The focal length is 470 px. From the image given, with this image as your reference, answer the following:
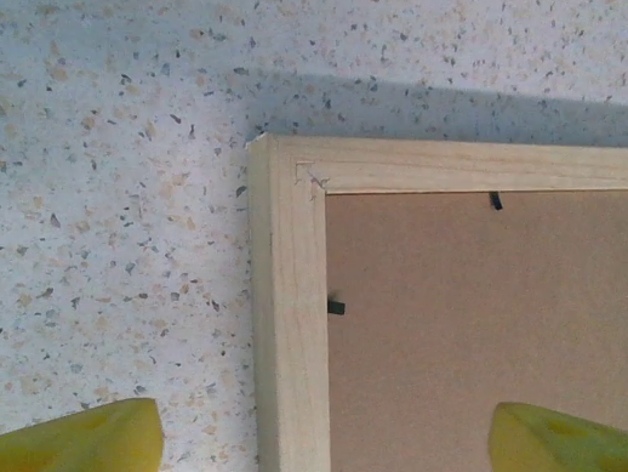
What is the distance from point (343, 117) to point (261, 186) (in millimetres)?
48

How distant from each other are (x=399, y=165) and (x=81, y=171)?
0.10 metres

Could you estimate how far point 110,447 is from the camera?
7.3 cm

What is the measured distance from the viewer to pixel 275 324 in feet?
0.48

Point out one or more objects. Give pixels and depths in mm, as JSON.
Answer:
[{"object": "backing board", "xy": [512, 316], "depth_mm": 204}]

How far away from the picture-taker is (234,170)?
0.16m

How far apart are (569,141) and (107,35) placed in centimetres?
20.0

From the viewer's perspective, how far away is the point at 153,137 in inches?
5.99

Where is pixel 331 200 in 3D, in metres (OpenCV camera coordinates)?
(0.006, -0.012, 0.161)

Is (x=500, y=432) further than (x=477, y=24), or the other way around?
(x=477, y=24)

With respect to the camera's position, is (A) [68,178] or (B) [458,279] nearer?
(A) [68,178]

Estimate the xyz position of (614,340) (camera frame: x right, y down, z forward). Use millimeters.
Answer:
(150, 52, 231)

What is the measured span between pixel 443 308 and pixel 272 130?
96 mm

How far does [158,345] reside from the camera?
0.510 feet

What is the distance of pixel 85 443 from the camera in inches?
2.75

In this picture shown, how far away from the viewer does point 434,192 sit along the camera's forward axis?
172mm

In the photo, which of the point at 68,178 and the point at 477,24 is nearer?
the point at 68,178

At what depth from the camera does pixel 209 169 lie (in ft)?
0.52
